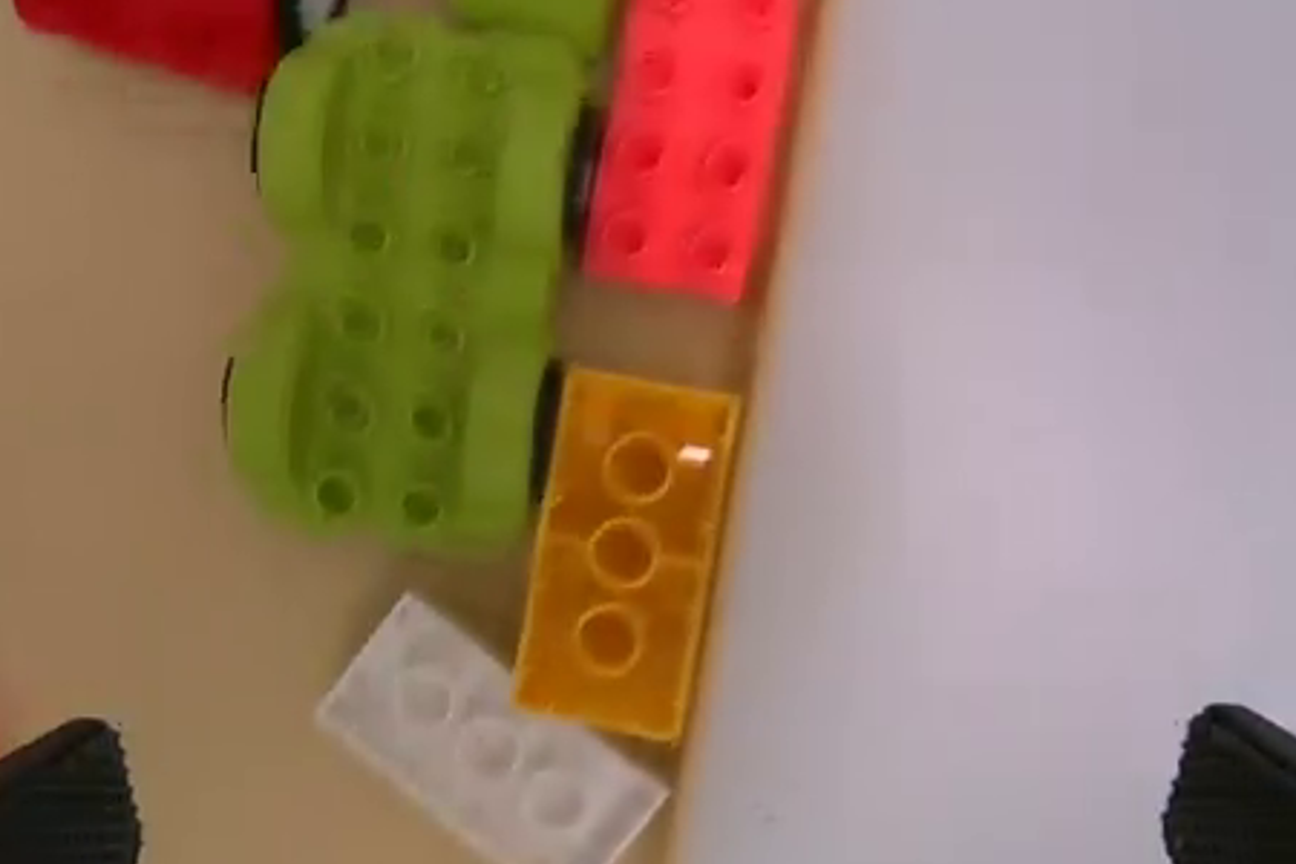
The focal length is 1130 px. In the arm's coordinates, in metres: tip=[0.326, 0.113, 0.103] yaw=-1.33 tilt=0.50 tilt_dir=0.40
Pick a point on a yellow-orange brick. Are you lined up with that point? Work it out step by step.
Yellow-orange brick: pixel (626, 545)
Spot straight below the gripper: (706, 583)
Error right in the picture ≈ -0.015 m
Error up in the picture ≈ 0.007 m
Picture right, in the arm's axes = (cos(yaw), sin(yaw)) = (cos(-1.33), sin(-1.33)) = (0.238, -0.971)
Picture up, in the arm's axes = (-sin(yaw), cos(yaw)) = (0.971, 0.238)
Move = error right × picture right + error up × picture up = -0.015 × (0.238, -0.971) + 0.007 × (0.971, 0.238) = (0.003, 0.016) m
New position = tip + move = (0.326, 0.113) + (0.003, 0.016) = (0.329, 0.129) m
Distance to move = √(0.003² + 0.016²) = 0.016 m
Lined up (within 0.02 m)? 0.016 < 0.02, so yes
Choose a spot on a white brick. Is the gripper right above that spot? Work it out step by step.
White brick: pixel (488, 747)
Spot straight below the gripper: (706, 583)
Error right in the picture ≈ -0.044 m
Error up in the picture ≈ -0.035 m
Picture right, in the arm's axes = (cos(yaw), sin(yaw)) = (cos(-1.33), sin(-1.33)) = (0.238, -0.971)
Picture up, in the arm's axes = (-sin(yaw), cos(yaw)) = (0.971, 0.238)
Move = error right × picture right + error up × picture up = -0.044 × (0.238, -0.971) + (-0.035) × (0.971, 0.238) = (-0.044, 0.034) m
New position = tip + move = (0.326, 0.113) + (-0.044, 0.034) = (0.282, 0.147) m
Distance to move = √((-0.044)² + 0.034²) = 0.056 m
Lined up (within 0.02 m)? 0.056 ≥ 0.02, so no
